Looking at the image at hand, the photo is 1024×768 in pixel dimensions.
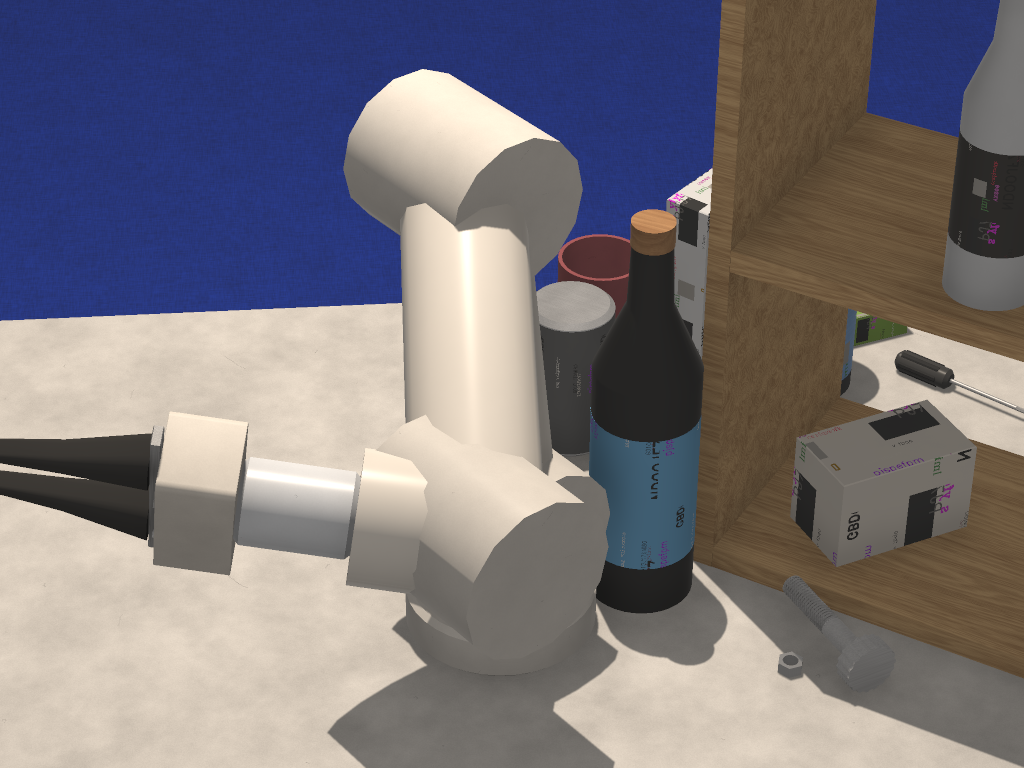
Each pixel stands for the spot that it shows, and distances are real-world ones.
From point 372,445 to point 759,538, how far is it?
1.038ft

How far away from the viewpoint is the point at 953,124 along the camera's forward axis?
394.2 centimetres

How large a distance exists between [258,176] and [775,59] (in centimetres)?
215.6

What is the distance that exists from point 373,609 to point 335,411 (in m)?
0.244

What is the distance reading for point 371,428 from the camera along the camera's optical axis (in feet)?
6.713

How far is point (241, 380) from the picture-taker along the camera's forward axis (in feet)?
6.885

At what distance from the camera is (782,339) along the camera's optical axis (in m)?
1.897

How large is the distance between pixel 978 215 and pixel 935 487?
0.935 ft

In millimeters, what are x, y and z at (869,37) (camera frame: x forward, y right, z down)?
(1869, 253, -245)

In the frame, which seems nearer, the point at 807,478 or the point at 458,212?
the point at 458,212

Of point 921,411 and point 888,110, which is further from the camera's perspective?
point 888,110

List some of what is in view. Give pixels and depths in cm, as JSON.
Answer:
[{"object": "nut", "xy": [791, 668], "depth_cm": 180.5}, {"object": "bottle", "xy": [647, 431], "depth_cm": 177.4}]

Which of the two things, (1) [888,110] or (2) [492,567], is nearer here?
(2) [492,567]

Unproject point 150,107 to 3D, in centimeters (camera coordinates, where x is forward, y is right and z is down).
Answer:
(397.4, -54.4, -41.6)

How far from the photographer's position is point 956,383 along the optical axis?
2082mm

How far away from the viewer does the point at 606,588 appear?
6.115 ft

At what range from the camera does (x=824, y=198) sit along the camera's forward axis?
5.940 feet

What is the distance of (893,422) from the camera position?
190.2 centimetres
